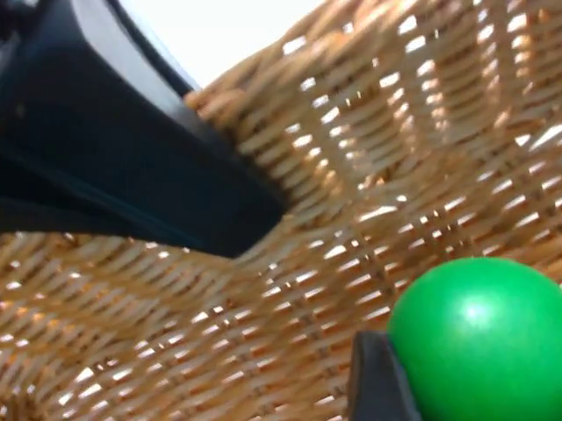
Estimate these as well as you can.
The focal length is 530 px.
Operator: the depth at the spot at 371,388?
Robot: 9.2 centimeters
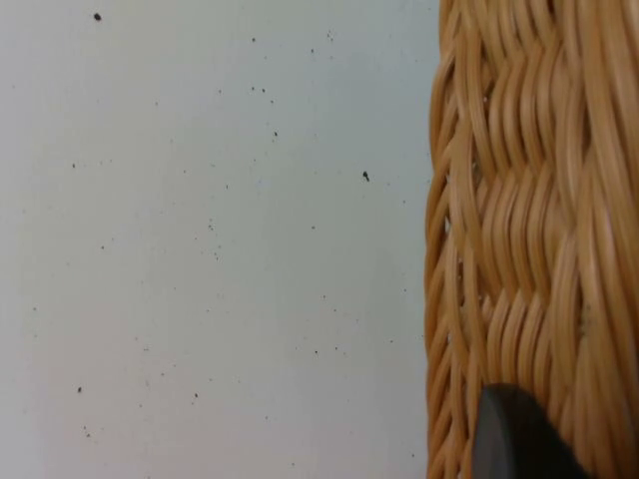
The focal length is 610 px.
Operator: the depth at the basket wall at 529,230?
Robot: 11.1 centimeters
